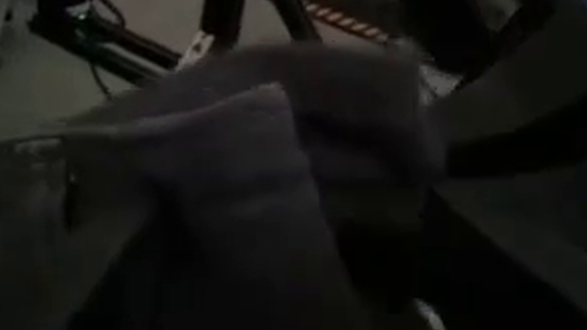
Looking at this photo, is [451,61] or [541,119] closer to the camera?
[541,119]

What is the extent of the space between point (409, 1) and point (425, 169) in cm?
10.3

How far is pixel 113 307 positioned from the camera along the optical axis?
0.07 meters

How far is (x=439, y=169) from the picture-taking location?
12.3cm

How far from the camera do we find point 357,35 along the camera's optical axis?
2775mm

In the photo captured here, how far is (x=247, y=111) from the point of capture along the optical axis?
9.8 centimetres

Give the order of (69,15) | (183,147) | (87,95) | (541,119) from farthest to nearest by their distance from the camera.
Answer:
1. (87,95)
2. (69,15)
3. (541,119)
4. (183,147)

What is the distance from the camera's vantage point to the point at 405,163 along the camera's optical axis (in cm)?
11.6

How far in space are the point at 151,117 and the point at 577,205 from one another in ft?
0.26

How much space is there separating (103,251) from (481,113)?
86mm

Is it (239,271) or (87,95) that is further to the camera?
(87,95)

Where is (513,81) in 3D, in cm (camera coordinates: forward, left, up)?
(13.9, -4.6, 1.8)

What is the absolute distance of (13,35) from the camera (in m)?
2.28

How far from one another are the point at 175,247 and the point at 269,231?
0.049ft

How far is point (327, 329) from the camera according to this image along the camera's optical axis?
10.7cm

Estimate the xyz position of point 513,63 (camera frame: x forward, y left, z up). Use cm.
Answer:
(14.1, -4.6, 2.2)

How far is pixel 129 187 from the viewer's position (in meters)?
0.10

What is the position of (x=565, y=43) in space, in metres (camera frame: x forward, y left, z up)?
(0.139, -0.056, 0.026)

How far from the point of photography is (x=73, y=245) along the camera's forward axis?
80mm

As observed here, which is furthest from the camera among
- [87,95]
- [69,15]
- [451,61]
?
[87,95]

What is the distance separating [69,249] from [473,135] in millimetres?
84

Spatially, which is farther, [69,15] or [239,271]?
[69,15]

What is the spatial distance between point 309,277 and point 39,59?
2310 millimetres
